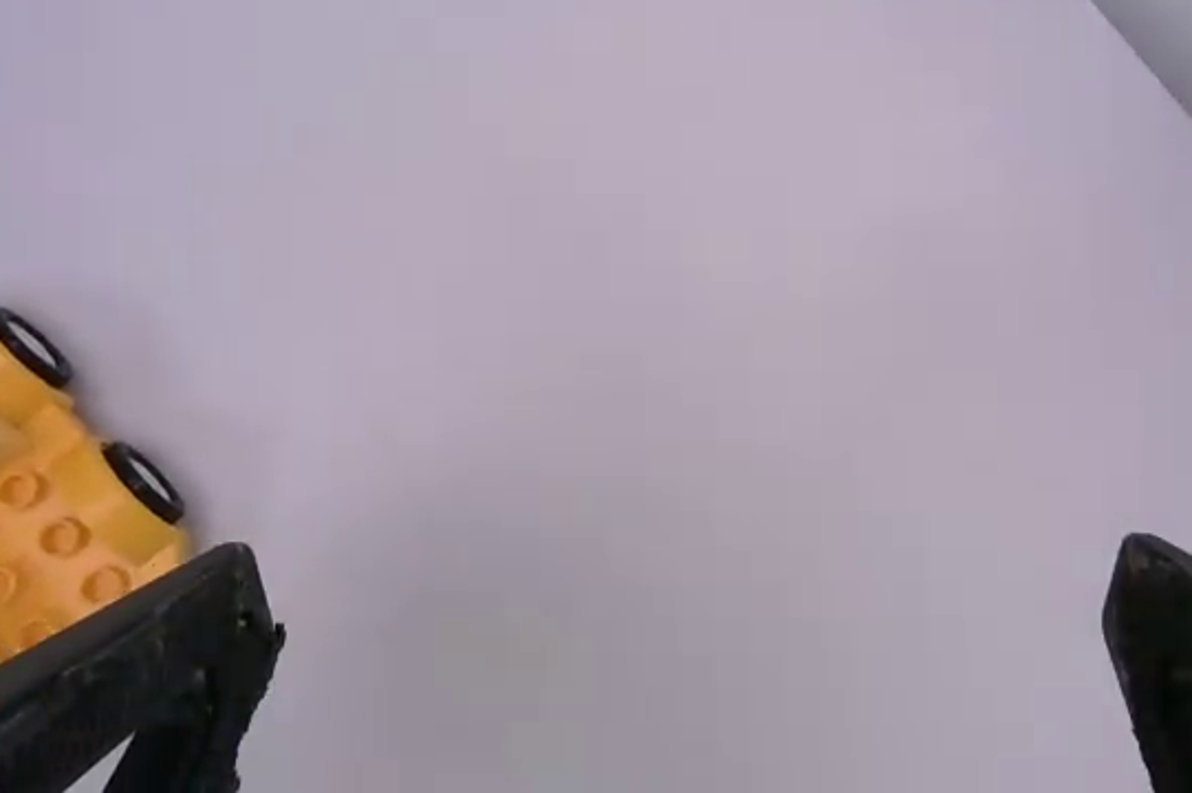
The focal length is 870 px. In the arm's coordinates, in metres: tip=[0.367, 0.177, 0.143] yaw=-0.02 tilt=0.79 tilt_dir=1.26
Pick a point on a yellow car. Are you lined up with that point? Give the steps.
Yellow car: at (76, 512)
Spot straight below the gripper: (530, 557)
Gap right in the image ≈ -0.115 m
Gap up in the image ≈ 0.012 m
Image right, in the arm's axes = (cos(yaw), sin(yaw)) = (cos(-0.02), sin(-0.02)) = (1.000, -0.020)
Image up, in the arm's axes = (-sin(yaw), cos(yaw)) = (0.020, 1.000)
Move = gap right × image right + gap up × image up = -0.115 × (1.000, -0.020) + 0.012 × (0.020, 1.000) = (-0.115, 0.014) m
Target = tip + move = (0.367, 0.177) + (-0.115, 0.014) = (0.252, 0.191) m
Length of the move = √((-0.115)² + 0.014²) = 0.116 m
Lined up (within 0.02 m)? 0.116 ≥ 0.02, so no
